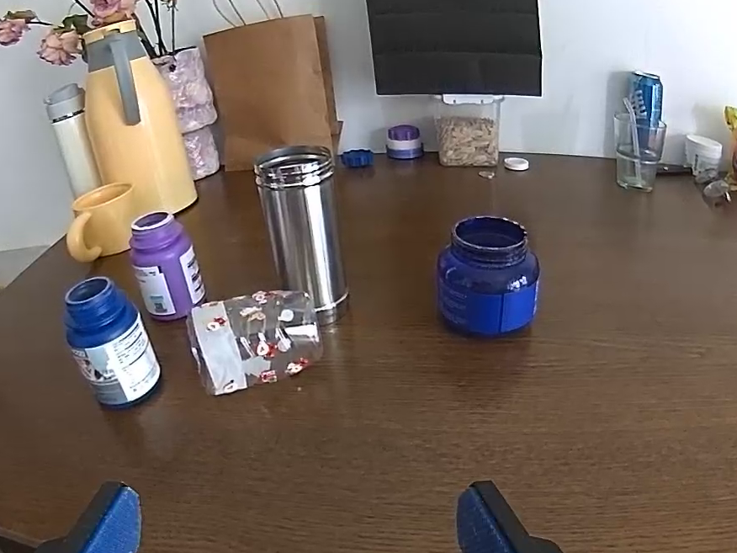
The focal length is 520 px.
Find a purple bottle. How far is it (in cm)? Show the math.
Position in the image: (164, 264)
Endpoints: (135, 274), (195, 257)
Span in pixels = sqrt((195 - 135)^2 + (274 - 257)^2) = 62 px
Physical span ≈ 6.0 cm
Distance from the camera = focal length * physical span / span in pixels = 520 * 6.0 / 62 = 50.3 cm
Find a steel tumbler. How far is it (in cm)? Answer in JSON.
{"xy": [295, 180], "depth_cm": 38.5}
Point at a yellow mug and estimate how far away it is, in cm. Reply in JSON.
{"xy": [108, 210], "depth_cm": 62.5}
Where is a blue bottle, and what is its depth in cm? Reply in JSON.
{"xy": [486, 268], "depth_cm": 37.7}
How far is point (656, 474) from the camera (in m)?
0.28
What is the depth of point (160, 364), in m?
0.45
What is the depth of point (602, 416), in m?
0.32
